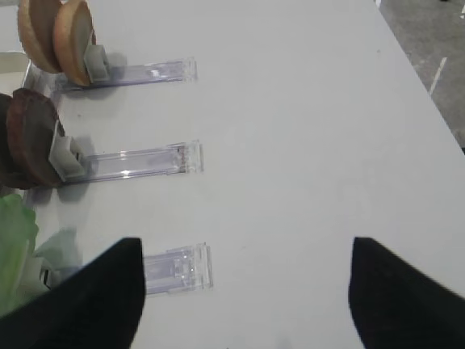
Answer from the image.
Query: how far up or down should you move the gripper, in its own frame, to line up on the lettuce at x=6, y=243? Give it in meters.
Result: It's 0.080 m down.
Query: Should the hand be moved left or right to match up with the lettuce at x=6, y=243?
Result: The answer is left.
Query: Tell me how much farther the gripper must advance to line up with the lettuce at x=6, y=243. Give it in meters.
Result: 0.148 m from the fingertips.
